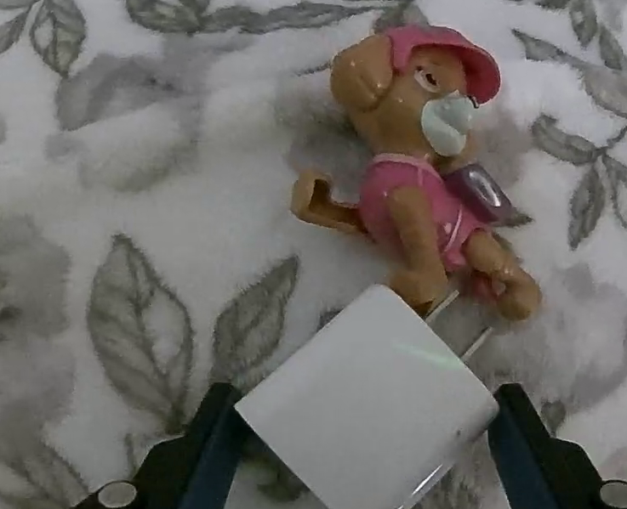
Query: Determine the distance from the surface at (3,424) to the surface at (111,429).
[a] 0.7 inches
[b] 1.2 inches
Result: b
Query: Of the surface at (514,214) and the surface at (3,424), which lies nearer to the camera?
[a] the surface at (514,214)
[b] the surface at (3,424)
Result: b
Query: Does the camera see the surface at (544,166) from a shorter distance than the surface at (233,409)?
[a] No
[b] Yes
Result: a
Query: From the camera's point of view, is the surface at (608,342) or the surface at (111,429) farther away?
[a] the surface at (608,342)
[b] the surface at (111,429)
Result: a
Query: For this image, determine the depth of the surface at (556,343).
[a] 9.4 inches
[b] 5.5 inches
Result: b
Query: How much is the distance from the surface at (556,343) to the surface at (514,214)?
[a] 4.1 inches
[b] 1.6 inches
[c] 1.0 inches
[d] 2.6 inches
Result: b
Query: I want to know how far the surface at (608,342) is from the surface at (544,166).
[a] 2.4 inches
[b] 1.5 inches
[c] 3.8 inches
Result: a
